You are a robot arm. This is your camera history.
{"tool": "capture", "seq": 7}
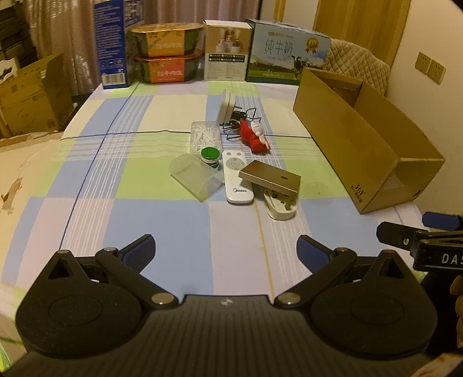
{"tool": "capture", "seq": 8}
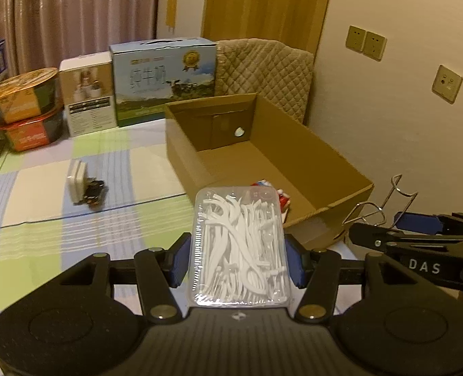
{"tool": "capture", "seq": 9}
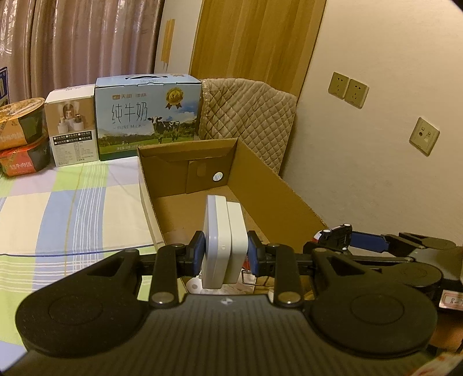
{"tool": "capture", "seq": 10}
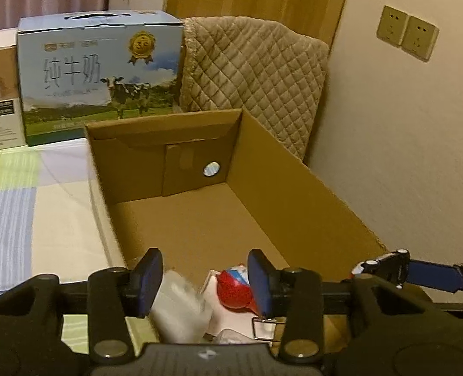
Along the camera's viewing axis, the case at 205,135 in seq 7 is 15.8 in out.
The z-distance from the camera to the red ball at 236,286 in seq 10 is 12.4 in.
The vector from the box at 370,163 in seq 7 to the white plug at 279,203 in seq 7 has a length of 6.6 in.
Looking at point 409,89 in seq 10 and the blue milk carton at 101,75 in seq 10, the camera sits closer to the blue milk carton at 101,75 in seq 10.
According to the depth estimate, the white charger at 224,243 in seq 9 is 5.0 in from the camera.
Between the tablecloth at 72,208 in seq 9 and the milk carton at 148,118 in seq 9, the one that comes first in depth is the tablecloth.
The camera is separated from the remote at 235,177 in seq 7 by 13.4 in.
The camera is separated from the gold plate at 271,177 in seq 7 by 12.4 in.
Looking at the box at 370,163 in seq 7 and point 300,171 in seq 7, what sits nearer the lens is the box at 370,163 in seq 7.
